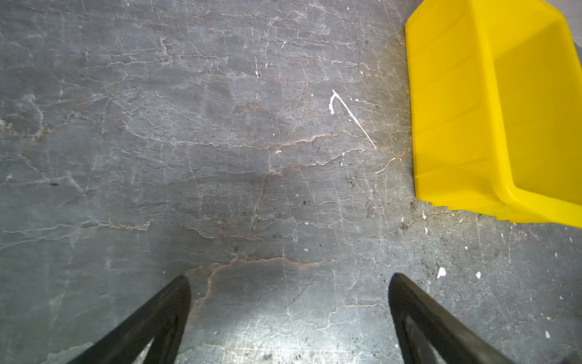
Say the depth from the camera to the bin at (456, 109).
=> 17.8 centimeters, roughly.
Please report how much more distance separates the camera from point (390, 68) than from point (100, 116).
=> by 10.1 centimeters
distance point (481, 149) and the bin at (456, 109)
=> Close to 4.3 centimeters.
